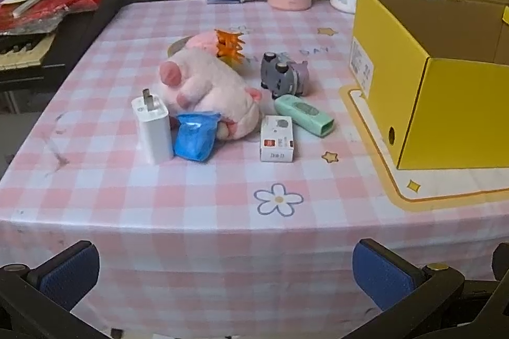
Input: If the camera swivels sideways, in which direction, right or left, does the open yellow cardboard box at 483,107 get centred before it is lost?
Output: Right
Input: Was the camera aimed too far left to have the white charger centred?
Output: No
Input: Looking from the camera, should the label 'the grey toy is on the left of the blue packet at 196,136' be rejected?
Output: Yes
Input: From the camera's view, is the claim 'the white charger is not left of the grey toy' mistaken?
Output: Yes
Input: Suppose the image is a map with north at the top. Is the orange clip north of the white charger?
Output: Yes
Input: If the photo were flipped upside down, which of the blue packet at 196,136 or the orange clip would end up nearer the bottom edge?
Output: The orange clip
